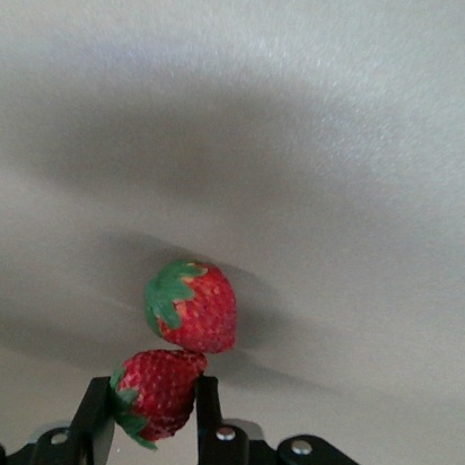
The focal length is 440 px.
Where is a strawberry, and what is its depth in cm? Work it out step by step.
Pixel: (189, 297)
Edges: (146, 306), (235, 306)
Apparent size = 235 - 146 = 89 px
True size ~ 3.2 cm
Distance from the camera = focal length * true size / apparent size = 440 * 3.2 / 89 = 15.8 cm
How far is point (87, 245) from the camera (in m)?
0.168
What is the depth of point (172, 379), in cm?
14.9
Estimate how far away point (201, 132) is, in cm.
15.1
